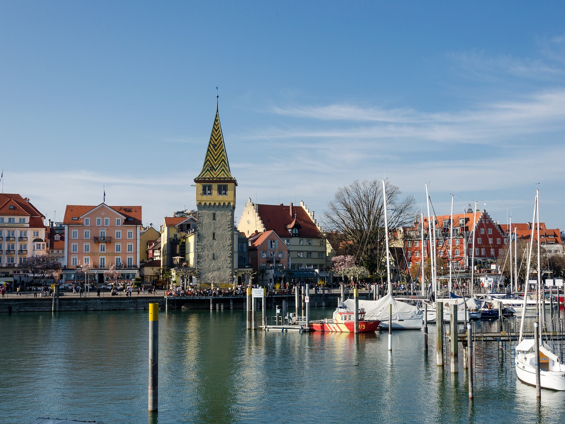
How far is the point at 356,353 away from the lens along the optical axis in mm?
39594

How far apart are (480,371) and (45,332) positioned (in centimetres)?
3291

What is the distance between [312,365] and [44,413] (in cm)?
1432

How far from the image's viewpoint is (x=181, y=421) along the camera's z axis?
24464 mm

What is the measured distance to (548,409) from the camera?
25.6 meters

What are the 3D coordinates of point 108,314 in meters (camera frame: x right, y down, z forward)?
(-16.85, 9.94, 66.81)

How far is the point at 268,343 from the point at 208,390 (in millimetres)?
14469

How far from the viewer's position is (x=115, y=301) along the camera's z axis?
236 ft

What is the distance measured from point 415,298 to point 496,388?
106 ft

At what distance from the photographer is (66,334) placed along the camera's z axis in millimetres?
50399

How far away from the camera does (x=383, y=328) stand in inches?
1998

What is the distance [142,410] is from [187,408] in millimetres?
1662

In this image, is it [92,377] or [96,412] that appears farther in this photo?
[92,377]

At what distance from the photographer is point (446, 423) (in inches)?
961

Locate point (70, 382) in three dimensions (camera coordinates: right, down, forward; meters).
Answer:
(-9.68, 7.79, 31.65)

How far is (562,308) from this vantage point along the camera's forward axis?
7266 centimetres

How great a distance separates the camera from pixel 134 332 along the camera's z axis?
51.4 meters

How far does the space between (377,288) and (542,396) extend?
155 feet

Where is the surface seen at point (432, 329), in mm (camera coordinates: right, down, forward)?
(11320, 8873, 51917)

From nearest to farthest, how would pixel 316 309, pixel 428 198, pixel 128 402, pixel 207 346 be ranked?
pixel 128 402 < pixel 207 346 < pixel 428 198 < pixel 316 309

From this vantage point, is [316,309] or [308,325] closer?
[308,325]

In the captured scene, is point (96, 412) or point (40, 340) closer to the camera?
point (96, 412)

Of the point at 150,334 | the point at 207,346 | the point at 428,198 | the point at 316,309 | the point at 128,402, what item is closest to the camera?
the point at 150,334
